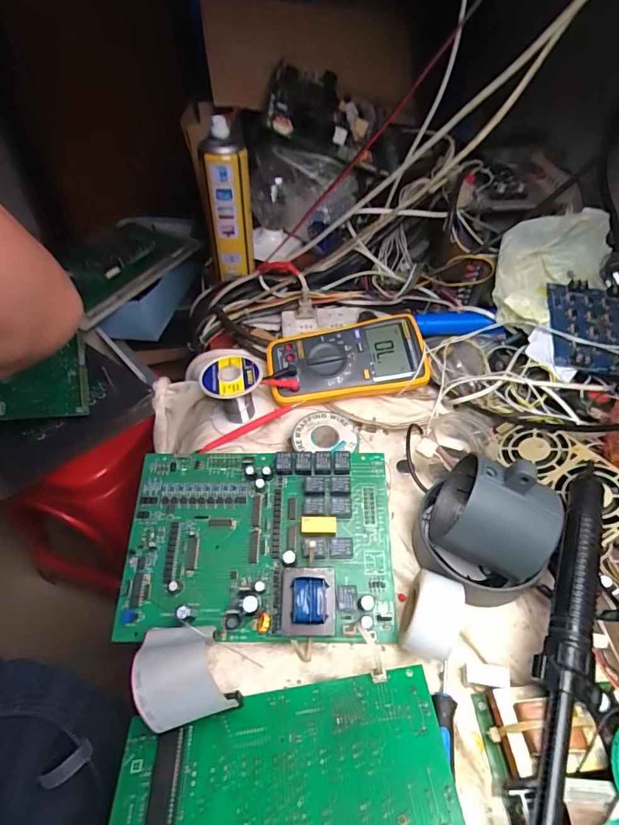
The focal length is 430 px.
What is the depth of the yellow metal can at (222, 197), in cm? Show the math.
Edge pixels: (214, 114), (240, 277)
Physical size ≈ 23.8 cm
Size in the image = √((240 − 214)² + (277 − 114)²) = 165 px
Distance = focal length × physical size ÷ size in the image = 430 × 23.8 ÷ 165 = 62.0 cm
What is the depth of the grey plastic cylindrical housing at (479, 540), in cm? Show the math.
Edge pixels: (529, 462), (440, 575)
Physical size ≈ 11.7 cm
Size in the image = √((529 − 440)² + (575 − 462)²) = 144 px
Distance = focal length × physical size ÷ size in the image = 430 × 11.7 ÷ 144 = 34.9 cm
